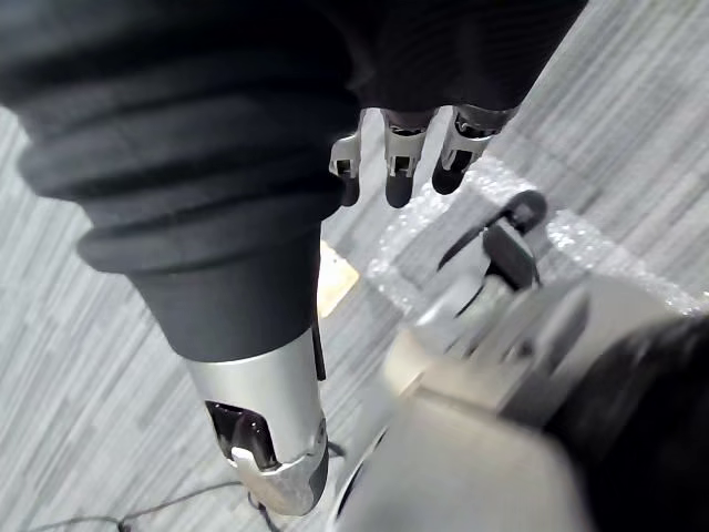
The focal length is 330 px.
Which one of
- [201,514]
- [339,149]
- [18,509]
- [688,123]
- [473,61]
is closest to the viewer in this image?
[473,61]

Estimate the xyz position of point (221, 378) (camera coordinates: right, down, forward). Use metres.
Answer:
(-0.023, 0.019, 0.064)

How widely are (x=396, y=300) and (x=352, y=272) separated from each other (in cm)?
9.4

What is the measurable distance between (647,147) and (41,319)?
133.0cm

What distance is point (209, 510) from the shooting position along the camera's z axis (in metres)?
0.701

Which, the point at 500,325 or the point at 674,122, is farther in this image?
the point at 674,122

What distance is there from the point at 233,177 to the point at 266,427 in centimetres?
5.1

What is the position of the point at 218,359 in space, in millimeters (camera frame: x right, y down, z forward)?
(-23, 15, 62)

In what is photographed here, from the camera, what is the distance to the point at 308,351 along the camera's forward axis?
0.071 meters

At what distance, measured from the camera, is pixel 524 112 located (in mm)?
535

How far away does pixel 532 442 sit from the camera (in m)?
0.119

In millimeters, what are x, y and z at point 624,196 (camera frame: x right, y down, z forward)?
(421, -124, 500)

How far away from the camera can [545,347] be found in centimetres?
11.8

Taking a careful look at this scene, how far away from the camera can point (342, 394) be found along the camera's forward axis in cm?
61.4

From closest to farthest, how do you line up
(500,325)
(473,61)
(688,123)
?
(473,61) < (500,325) < (688,123)

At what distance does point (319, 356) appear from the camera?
0.100 m

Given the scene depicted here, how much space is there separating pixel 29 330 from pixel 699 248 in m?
1.427

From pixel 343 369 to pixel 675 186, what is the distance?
585 mm

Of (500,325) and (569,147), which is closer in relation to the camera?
(500,325)

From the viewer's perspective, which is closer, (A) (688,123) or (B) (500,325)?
(B) (500,325)

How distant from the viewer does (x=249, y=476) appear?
79 millimetres

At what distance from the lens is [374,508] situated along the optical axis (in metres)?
0.124

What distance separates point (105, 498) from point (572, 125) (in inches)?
48.23
